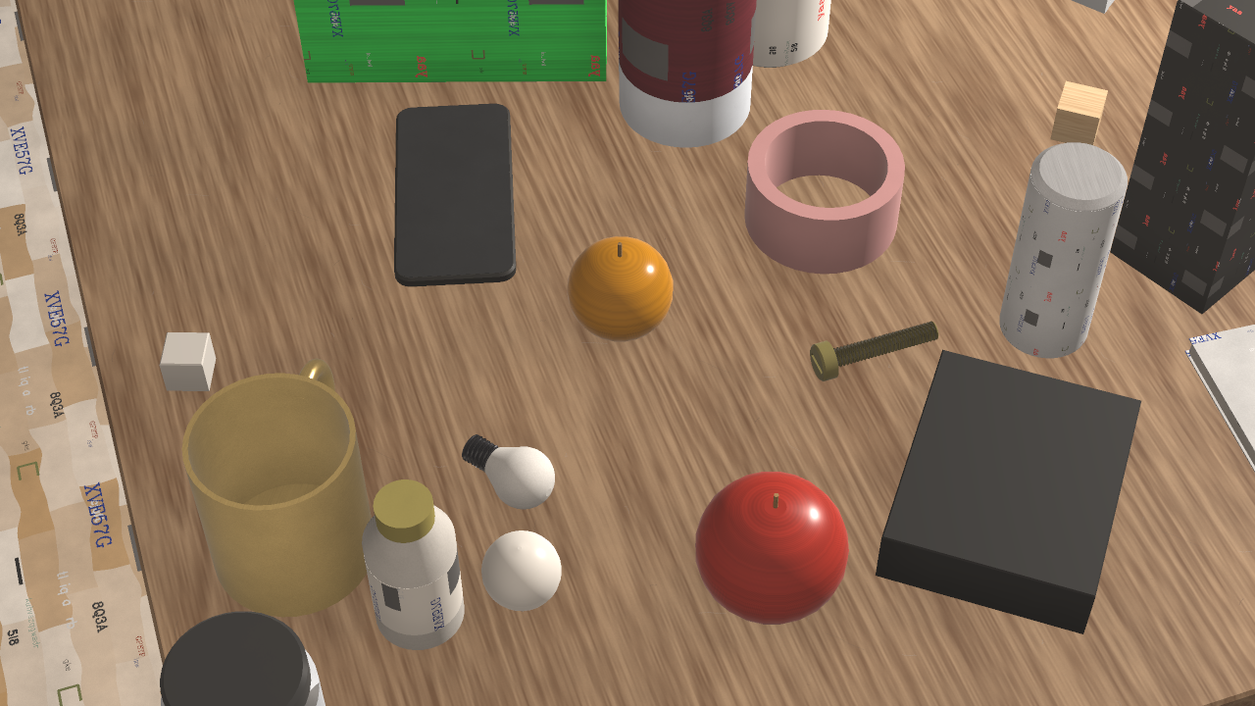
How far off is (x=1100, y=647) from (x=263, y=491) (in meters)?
0.468

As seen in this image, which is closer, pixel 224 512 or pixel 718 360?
pixel 224 512

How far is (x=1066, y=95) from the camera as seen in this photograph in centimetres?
129.0

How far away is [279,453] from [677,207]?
317mm

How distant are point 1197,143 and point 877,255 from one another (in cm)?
20.7

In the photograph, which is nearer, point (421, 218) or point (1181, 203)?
point (1181, 203)

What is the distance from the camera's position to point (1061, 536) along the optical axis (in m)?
1.055

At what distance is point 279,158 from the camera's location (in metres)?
1.295

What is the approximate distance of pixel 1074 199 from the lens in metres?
1.082

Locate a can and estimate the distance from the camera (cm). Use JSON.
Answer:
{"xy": [1062, 248], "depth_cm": 110.6}

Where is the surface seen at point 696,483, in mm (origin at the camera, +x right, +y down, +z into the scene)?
(39, 74, 1125)

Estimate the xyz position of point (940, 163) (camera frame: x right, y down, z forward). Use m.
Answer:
(0.204, -0.123, 1.290)

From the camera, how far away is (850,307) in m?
1.210

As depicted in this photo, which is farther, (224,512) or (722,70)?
(722,70)

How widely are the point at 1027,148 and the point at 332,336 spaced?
468 millimetres

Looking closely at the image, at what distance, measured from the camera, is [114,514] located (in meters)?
1.862

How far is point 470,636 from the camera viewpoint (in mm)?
1061

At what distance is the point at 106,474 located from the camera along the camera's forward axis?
6.207ft
